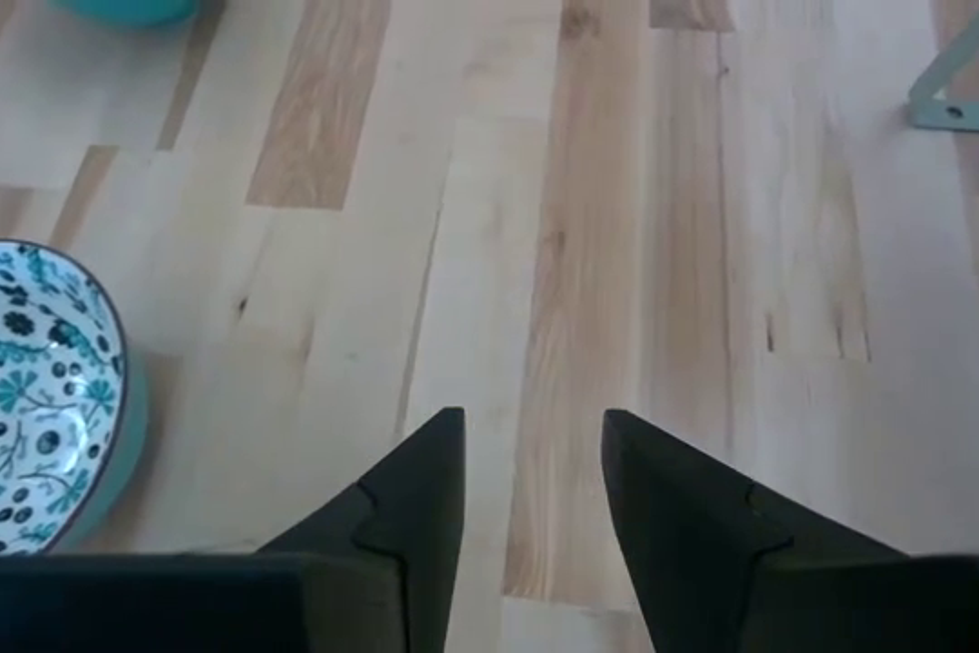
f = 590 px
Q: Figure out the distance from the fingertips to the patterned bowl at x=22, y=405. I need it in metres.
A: 0.222
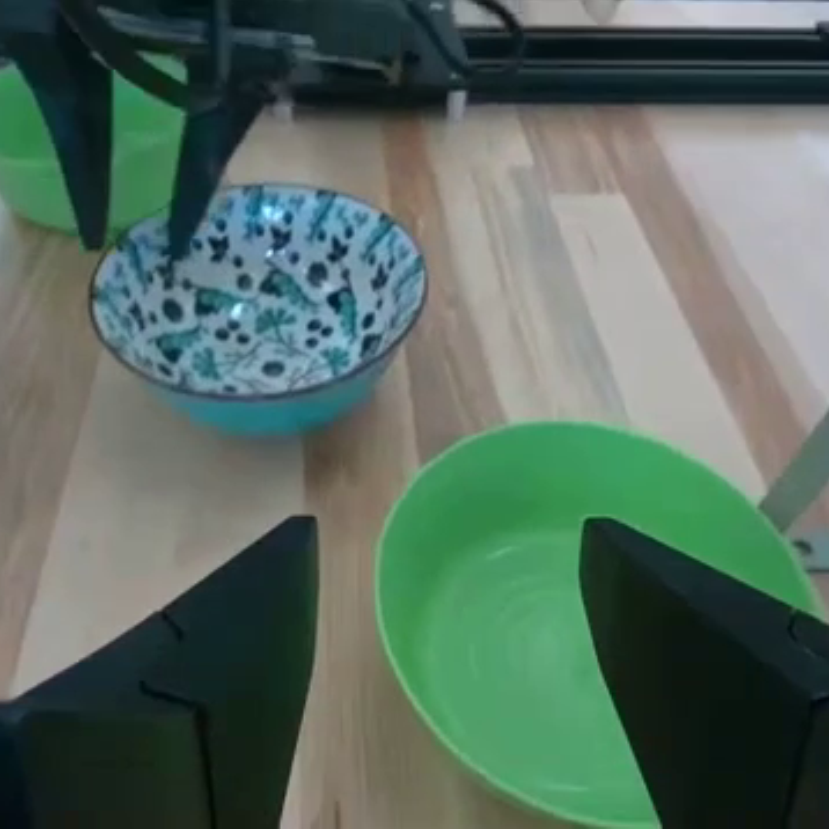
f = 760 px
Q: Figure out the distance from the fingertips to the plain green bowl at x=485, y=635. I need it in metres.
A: 0.140
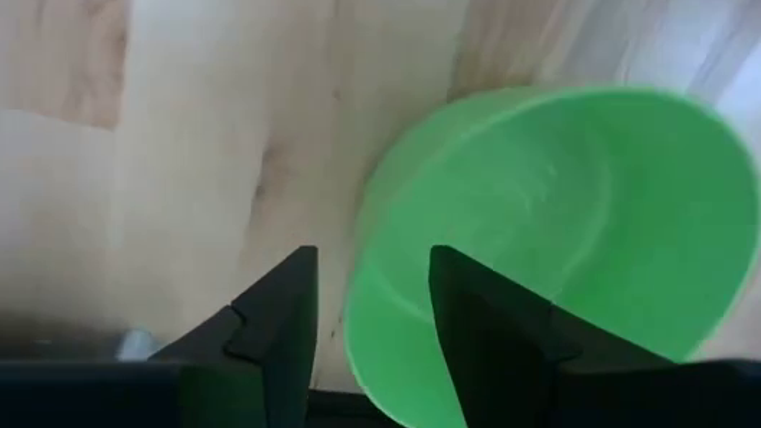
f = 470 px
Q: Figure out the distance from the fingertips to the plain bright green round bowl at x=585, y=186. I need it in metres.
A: 0.094
